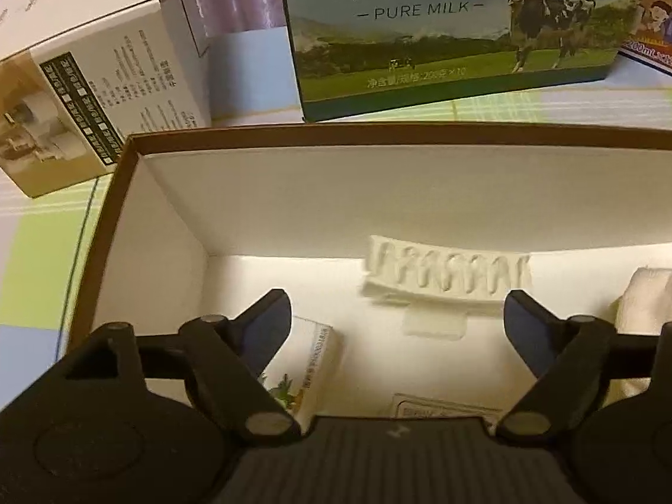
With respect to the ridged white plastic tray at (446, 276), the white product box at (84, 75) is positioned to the left in the frame.
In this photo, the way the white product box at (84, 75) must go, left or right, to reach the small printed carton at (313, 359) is right.
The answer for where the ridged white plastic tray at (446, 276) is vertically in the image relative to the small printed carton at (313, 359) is up.
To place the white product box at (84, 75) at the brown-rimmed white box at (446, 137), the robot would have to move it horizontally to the right in the image.
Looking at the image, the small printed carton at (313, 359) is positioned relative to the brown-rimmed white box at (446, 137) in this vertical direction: down.
